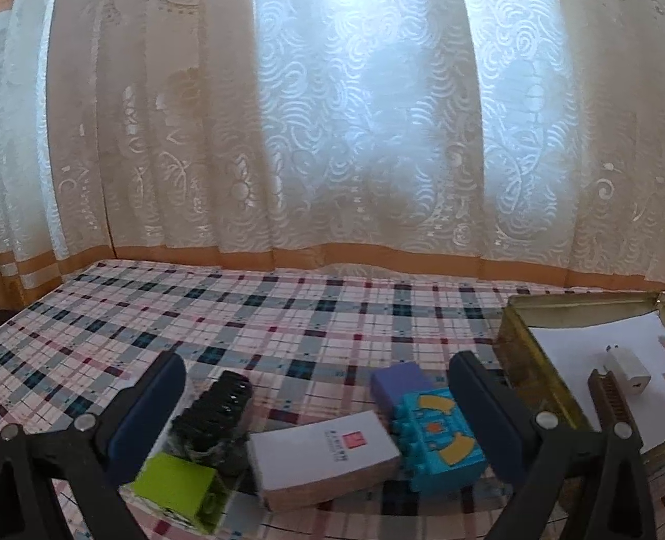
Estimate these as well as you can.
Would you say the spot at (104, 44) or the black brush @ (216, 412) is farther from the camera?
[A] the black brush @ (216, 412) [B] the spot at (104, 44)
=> B
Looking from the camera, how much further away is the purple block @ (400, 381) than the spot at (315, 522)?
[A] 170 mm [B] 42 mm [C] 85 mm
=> C
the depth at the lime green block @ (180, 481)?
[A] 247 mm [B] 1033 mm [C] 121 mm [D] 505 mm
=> C
